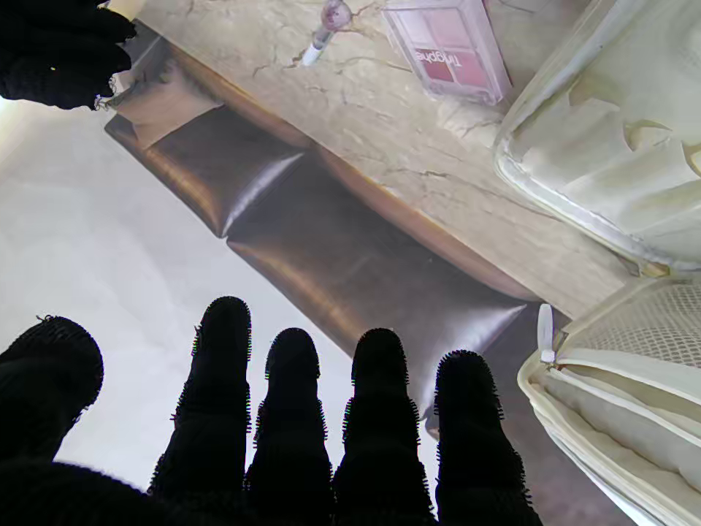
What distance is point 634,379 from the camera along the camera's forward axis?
7.27 inches

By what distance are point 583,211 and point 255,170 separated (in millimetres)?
503

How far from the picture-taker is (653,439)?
0.177m

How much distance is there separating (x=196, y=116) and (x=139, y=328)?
1.296ft

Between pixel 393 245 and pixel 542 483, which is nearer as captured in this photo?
pixel 542 483

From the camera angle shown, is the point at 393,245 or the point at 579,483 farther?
the point at 393,245

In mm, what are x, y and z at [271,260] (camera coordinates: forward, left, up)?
(591, 120, 4)

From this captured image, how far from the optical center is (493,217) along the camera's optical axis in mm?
418

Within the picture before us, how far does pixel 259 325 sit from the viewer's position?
55.7cm

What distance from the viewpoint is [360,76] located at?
35.6 cm

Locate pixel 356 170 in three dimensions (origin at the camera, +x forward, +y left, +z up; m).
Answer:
(0.632, -0.007, 0.142)

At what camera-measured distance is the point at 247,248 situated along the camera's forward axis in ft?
1.977

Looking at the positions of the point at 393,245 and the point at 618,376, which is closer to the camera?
the point at 618,376

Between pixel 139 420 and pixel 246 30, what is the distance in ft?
1.730

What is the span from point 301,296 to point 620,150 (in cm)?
41.7

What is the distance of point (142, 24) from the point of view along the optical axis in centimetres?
83.2

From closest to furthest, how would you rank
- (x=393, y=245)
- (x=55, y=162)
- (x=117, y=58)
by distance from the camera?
(x=117, y=58)
(x=393, y=245)
(x=55, y=162)

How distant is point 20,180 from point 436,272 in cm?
80.2

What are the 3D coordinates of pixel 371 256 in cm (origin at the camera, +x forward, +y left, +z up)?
(57.9, -2.7, 0.9)

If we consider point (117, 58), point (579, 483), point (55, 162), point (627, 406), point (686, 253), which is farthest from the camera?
point (55, 162)

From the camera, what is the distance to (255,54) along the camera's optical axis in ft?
1.618

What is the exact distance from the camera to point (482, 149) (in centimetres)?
32.2

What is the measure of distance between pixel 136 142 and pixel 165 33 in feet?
0.779
